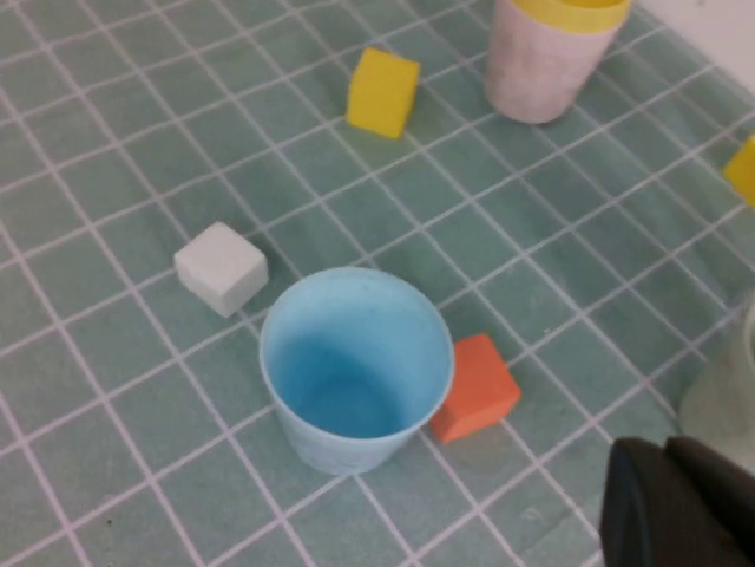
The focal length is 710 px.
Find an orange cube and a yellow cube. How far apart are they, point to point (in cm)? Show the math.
Orange cube: pixel (486, 392), depth ≈ 33.7 cm
Yellow cube: pixel (383, 82), depth ≈ 43.6 cm
Difference in the image plane ≈ 18.2 cm
Depth difference = 43.6 - 33.7 = 9.9 cm
Straight-line distance = √(difference in the image plane² + depth difference²) = √(18.2² + 9.9²) = 20.7 cm
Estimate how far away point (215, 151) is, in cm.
43.7
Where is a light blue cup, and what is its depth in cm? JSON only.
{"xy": [358, 349], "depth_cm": 34.3}
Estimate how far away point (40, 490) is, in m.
0.326
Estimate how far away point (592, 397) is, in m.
0.385
